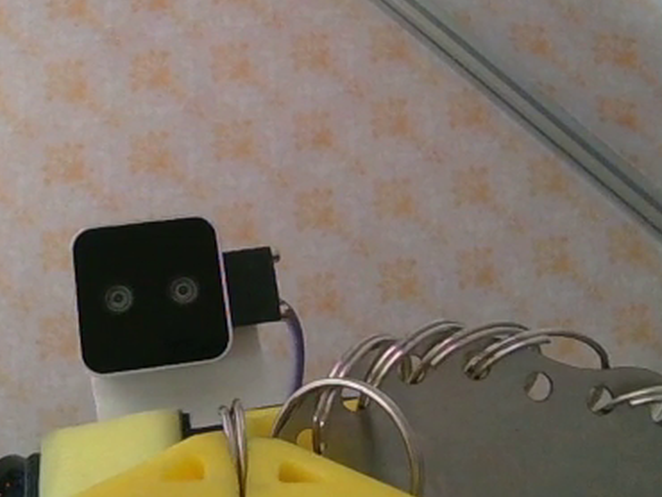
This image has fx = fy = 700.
Input: Which is further off, the spot at pixel (x=97, y=210) or the spot at pixel (x=210, y=272)?
Output: The spot at pixel (x=97, y=210) is more distant.
Input: From the camera's point of view, which is nearer: the spot at pixel (x=564, y=252) or the spot at pixel (x=149, y=226)?
Output: It's the spot at pixel (x=149, y=226).
Input: Determine whether the spot at pixel (x=240, y=201) is located at a distance greater than 50 inches from the camera. Return a boolean.
Output: False
Input: how far is the spot at pixel (x=593, y=161) from the spot at pixel (x=33, y=61) in real life
Output: Estimated: 25.7 inches.
Input: What depth would a depth sensor at the camera report for the spot at pixel (x=33, y=61)?
Output: About 29.2 inches from the camera.
